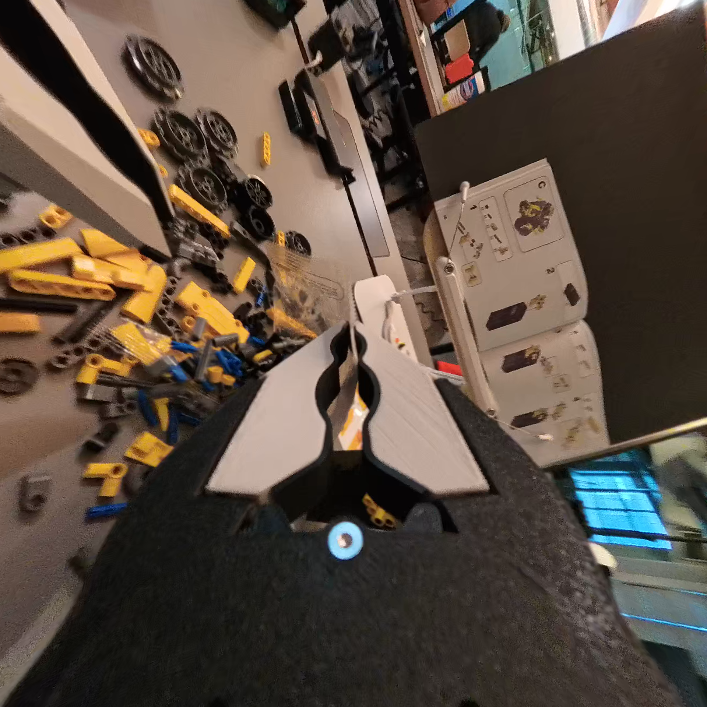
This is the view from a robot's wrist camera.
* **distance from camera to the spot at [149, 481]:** 66 millimeters.
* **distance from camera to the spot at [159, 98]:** 229 millimeters.
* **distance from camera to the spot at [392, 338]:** 482 millimeters.
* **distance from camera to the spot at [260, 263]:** 285 millimeters.
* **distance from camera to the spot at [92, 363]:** 159 millimeters.
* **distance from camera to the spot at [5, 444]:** 130 millimeters.
